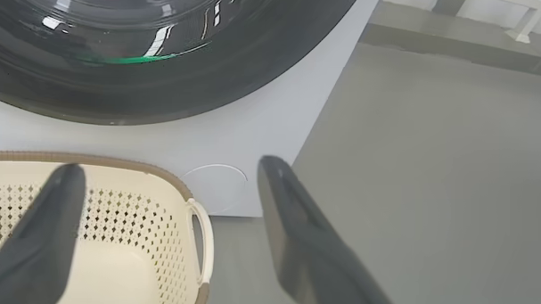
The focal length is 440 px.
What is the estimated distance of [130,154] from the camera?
20.72 inches

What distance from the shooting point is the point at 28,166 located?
1.560 ft

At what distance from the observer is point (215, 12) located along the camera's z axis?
16.01 inches

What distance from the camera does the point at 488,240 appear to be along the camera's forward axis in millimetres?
864

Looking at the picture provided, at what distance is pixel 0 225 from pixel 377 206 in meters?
0.603

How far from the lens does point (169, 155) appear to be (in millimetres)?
545

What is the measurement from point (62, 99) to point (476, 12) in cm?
141.1

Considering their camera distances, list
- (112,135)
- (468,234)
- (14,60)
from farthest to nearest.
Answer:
(468,234)
(112,135)
(14,60)

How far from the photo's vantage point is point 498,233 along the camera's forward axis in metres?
0.891

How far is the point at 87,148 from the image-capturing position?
502 millimetres

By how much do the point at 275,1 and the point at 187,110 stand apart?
140 mm

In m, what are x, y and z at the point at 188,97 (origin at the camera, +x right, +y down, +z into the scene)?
(-0.081, -0.053, 0.429)

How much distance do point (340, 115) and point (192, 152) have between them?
1.747 feet

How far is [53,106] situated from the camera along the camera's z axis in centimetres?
39.4

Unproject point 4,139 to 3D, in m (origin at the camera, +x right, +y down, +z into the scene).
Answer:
(-0.304, -0.010, 0.459)

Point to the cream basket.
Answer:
(49, 160)

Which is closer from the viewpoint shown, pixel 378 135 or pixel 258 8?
pixel 258 8
